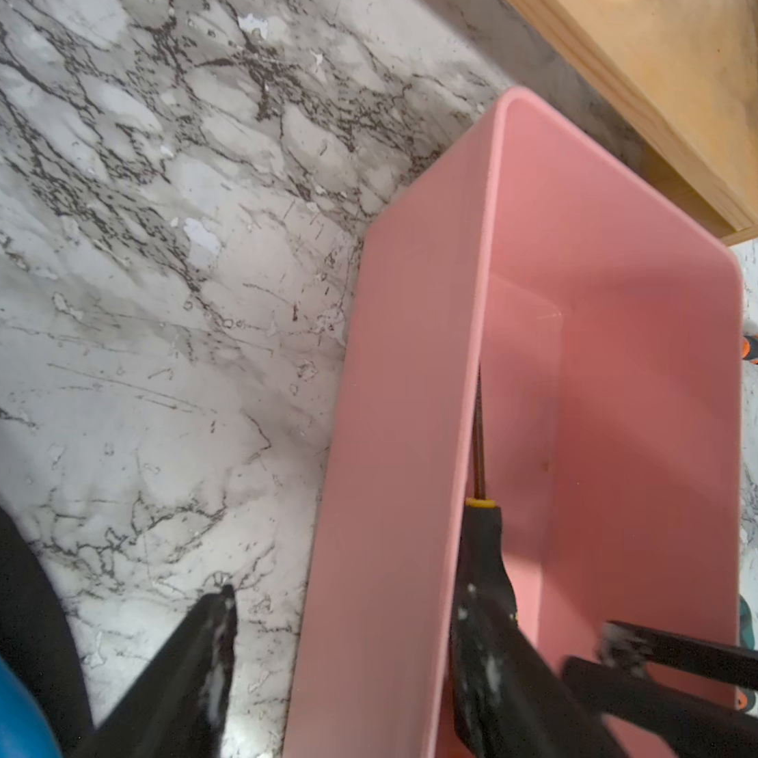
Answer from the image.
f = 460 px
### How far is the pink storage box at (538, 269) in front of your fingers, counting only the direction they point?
148 millimetres

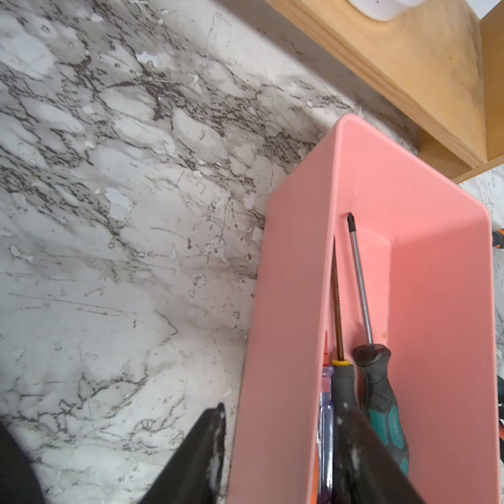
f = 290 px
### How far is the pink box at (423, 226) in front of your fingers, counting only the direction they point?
155 millimetres

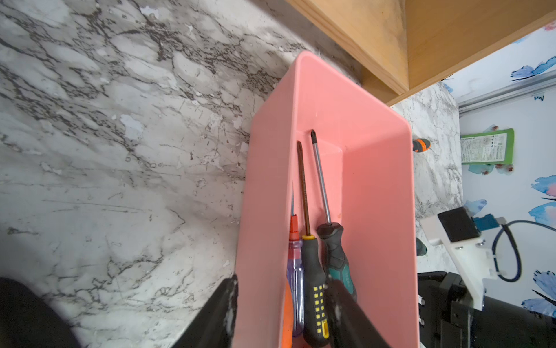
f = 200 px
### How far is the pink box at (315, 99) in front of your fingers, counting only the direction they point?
117 millimetres

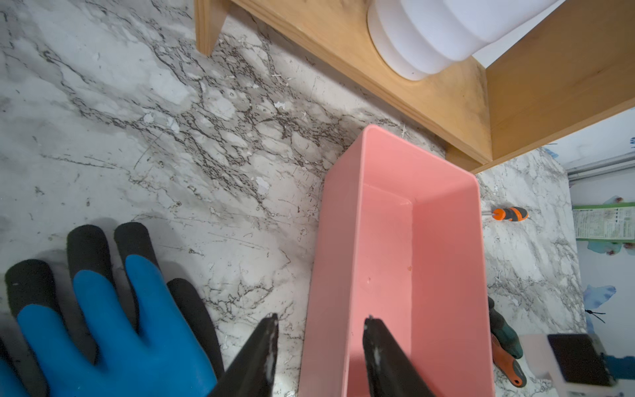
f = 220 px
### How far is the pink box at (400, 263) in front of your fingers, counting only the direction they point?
142 millimetres

